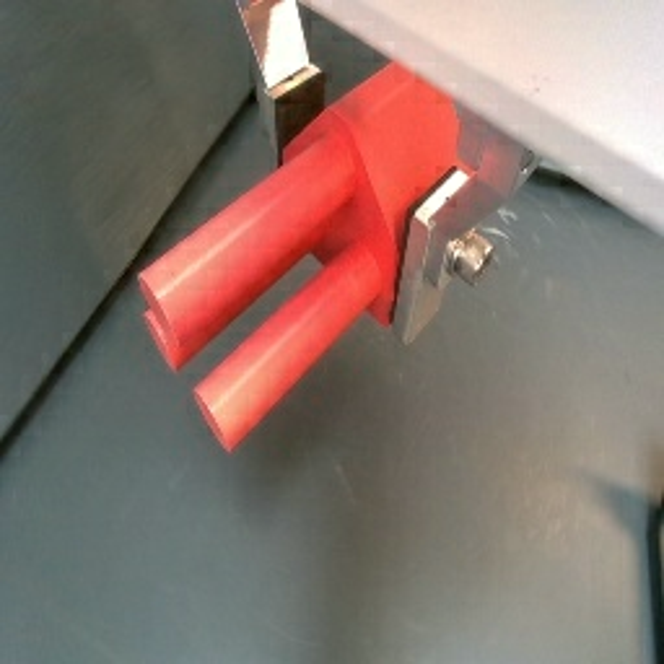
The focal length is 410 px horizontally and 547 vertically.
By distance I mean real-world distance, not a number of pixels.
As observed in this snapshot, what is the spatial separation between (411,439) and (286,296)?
0.270ft

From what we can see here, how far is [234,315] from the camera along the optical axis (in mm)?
114

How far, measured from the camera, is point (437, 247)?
11.4 cm

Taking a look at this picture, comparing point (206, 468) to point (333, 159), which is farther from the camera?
point (206, 468)

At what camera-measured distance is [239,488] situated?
0.164m

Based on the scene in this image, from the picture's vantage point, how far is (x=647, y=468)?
0.167 meters

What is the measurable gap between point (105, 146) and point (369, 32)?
0.586 ft

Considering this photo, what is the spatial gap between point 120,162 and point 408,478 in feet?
0.611

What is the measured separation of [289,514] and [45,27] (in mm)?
205

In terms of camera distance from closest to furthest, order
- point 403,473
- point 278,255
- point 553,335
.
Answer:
point 278,255, point 403,473, point 553,335

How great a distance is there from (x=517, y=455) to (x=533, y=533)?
2.4 centimetres

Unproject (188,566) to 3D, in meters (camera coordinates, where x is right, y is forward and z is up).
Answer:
(-0.051, 0.151, -0.065)

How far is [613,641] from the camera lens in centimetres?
13.9

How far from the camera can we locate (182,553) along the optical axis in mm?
153

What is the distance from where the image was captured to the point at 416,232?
0.114 m

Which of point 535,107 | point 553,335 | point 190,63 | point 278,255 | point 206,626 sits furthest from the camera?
point 190,63

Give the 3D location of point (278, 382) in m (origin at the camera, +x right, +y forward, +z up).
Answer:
(-0.013, 0.115, -0.010)

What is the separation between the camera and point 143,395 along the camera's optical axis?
18.4 centimetres

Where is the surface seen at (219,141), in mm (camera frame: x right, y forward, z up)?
(-70, 270, 97)

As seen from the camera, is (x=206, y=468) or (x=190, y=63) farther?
(x=190, y=63)

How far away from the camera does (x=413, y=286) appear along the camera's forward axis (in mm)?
124

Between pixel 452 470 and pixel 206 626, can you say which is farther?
pixel 452 470

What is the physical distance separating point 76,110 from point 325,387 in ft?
0.524
